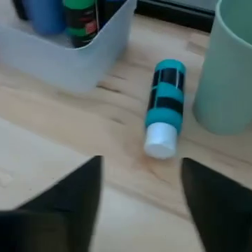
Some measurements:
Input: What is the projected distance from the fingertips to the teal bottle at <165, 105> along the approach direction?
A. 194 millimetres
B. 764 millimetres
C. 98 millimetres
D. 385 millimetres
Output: C
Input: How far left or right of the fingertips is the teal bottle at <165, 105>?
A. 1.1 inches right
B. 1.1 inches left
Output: A
